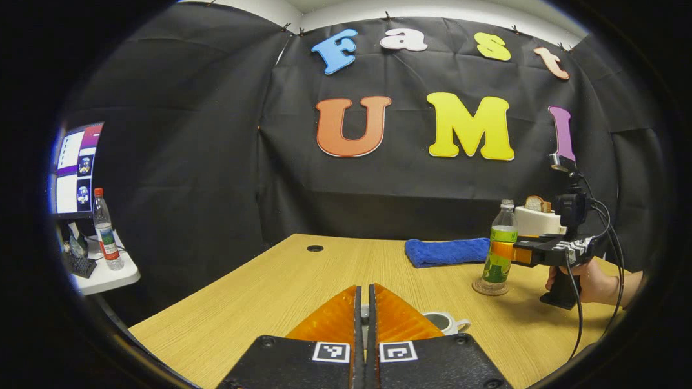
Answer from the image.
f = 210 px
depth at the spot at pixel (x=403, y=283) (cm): 39.8
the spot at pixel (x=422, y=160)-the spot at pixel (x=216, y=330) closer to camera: spot at pixel (x=216, y=330)
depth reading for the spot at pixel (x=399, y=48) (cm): 72.3
